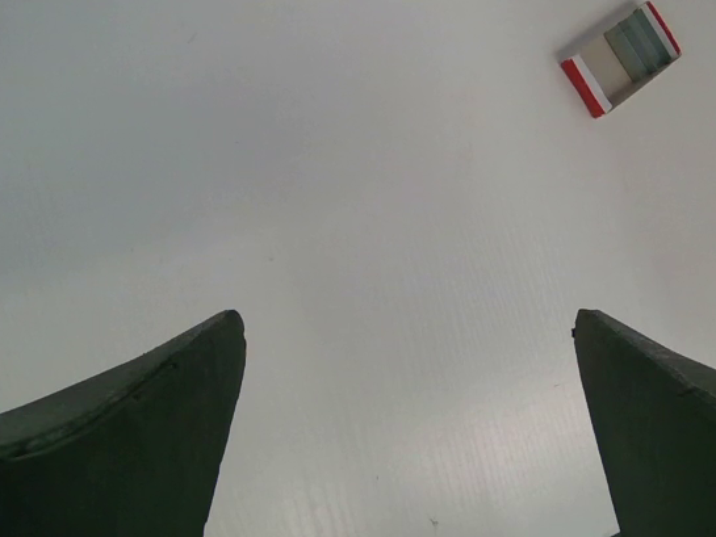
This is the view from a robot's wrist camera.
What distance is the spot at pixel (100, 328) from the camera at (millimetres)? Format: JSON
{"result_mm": 271}

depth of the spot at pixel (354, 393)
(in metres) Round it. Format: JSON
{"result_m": 0.29}

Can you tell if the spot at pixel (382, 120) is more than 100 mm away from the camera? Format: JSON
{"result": true}

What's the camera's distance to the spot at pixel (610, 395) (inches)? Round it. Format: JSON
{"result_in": 5}

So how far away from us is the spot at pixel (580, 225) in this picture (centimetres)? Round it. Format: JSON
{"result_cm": 31}

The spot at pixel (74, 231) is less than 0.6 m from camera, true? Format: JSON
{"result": true}

